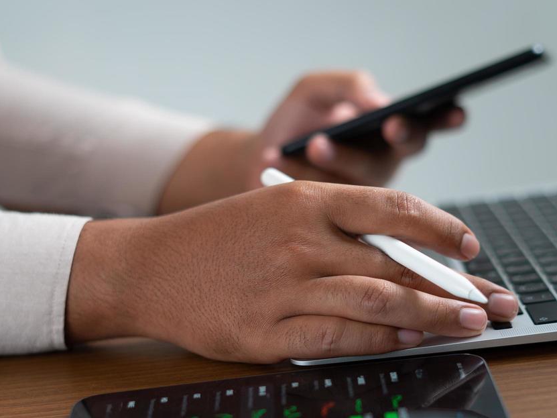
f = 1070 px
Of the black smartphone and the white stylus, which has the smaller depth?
white stylus
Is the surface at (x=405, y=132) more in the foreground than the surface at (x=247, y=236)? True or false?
false
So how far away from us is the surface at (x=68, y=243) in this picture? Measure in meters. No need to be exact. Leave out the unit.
0.49
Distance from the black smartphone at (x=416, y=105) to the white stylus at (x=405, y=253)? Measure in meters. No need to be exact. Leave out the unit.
0.18
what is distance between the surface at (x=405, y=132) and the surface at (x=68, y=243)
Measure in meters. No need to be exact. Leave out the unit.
0.25
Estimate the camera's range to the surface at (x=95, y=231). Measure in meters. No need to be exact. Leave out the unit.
0.50
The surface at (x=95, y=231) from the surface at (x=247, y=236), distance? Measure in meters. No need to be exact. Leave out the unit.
0.08
